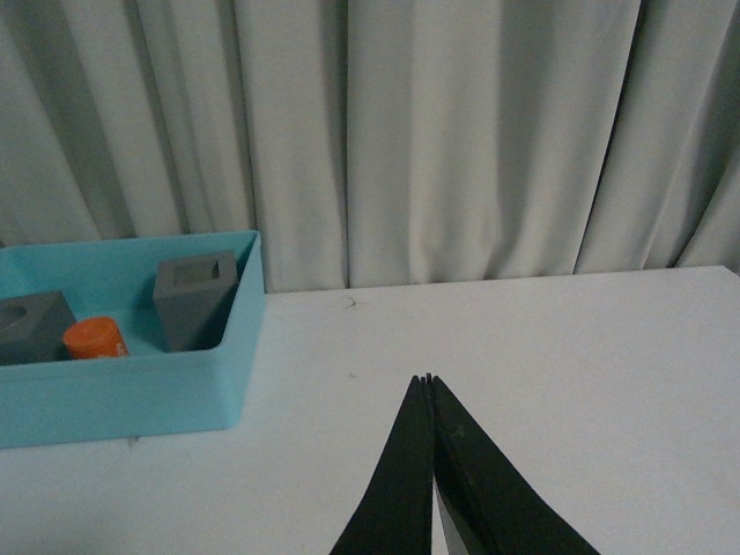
forward TCP travel left to the orange cylinder at (94,338) = 277 mm
the orange cylinder at (94,338) left/right of gripper = left
